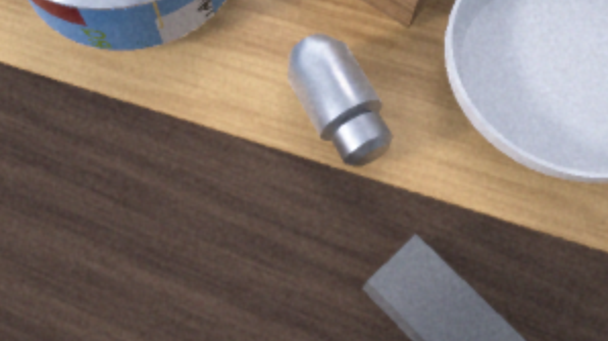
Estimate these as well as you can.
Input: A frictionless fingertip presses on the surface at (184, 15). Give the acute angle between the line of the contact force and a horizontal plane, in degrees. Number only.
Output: 0
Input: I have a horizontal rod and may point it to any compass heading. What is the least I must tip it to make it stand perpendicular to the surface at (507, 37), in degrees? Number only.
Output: 90
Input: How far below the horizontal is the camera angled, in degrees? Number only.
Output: 70
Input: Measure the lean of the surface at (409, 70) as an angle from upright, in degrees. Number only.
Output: 90
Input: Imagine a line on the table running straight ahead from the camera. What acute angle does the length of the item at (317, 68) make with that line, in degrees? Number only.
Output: 31
